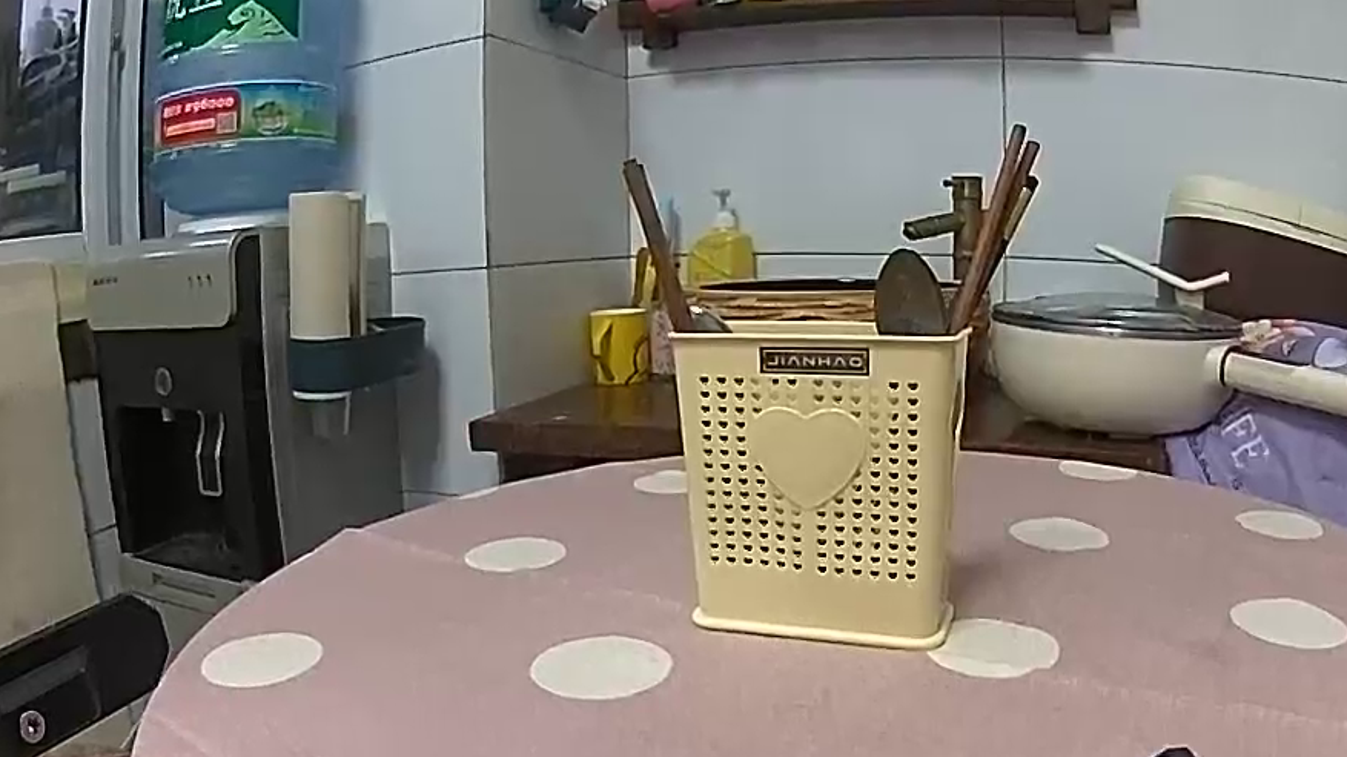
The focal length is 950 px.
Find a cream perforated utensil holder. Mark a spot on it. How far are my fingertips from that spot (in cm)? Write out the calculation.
Where the fingertips would meet: pixel (764, 754), depth ≈ 12.9 cm
Cream perforated utensil holder: pixel (820, 433), depth ≈ 44.6 cm
Ahead = object depth - fingertip depth = 44.6 - 12.9 = 31.7 cm
Right of the fingertips ≈ 2.9 cm
Down from the fingertips ≈ -6.5 cm
Distance = √(ahead² + right² + down²) = √(31.7² + 2.9² + (-6.5)²) = 32.5 cm
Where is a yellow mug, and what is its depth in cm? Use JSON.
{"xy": [624, 329], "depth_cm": 132.1}
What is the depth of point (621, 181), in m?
1.421
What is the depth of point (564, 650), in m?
0.470
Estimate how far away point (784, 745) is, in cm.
37.4
